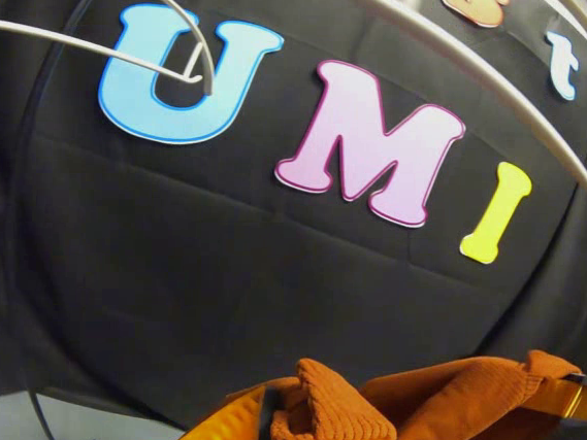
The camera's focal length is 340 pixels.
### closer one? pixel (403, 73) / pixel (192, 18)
pixel (192, 18)

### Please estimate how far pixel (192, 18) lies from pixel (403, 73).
43.5 centimeters

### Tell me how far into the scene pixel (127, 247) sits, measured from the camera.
60.1 centimeters

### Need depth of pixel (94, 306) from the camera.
63.5 centimeters

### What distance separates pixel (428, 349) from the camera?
84.6 centimeters

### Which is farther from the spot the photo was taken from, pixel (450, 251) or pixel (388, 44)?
pixel (450, 251)

